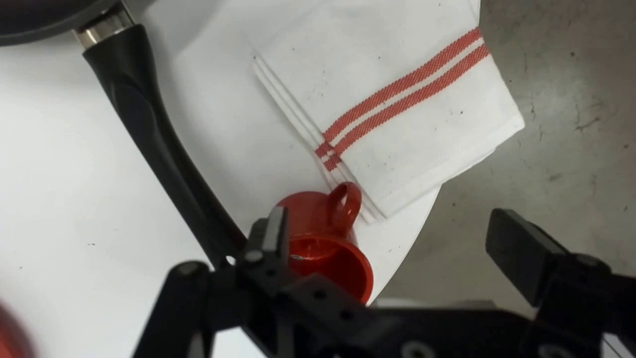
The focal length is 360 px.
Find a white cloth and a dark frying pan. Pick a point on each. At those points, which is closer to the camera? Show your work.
White cloth: at (376, 71), depth ≈ 27.3 cm
Dark frying pan: at (129, 72), depth ≈ 22.1 cm
Depths: 22.1 < 27.3
Closer to the camera: dark frying pan
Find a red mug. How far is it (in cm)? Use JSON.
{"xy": [325, 254], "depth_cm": 30.4}
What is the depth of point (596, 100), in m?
1.076
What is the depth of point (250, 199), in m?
0.327
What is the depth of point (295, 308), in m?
0.090
